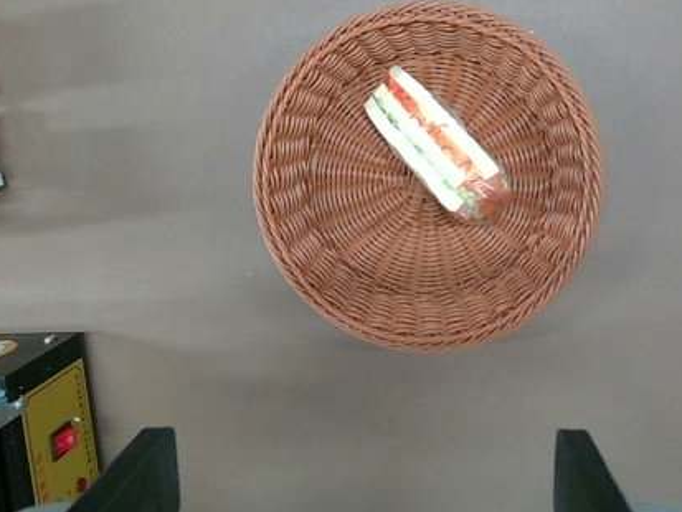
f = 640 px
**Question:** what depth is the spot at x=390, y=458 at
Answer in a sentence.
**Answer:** That's 25 inches.

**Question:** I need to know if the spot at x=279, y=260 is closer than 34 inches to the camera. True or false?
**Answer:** True

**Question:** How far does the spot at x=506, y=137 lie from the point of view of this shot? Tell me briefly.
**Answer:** Maybe 22 inches.

